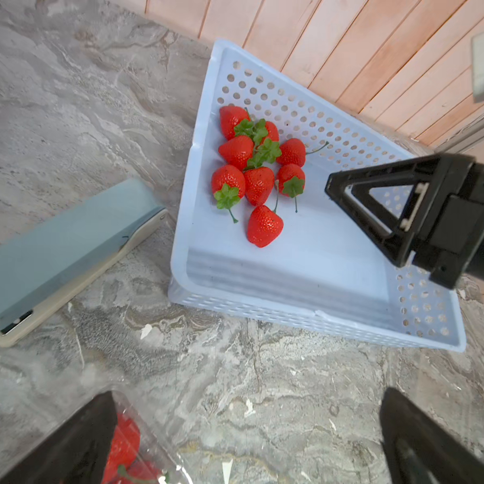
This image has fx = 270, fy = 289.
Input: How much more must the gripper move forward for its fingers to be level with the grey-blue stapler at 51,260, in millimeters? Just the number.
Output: 85
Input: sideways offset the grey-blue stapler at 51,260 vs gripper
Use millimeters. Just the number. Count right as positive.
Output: -121
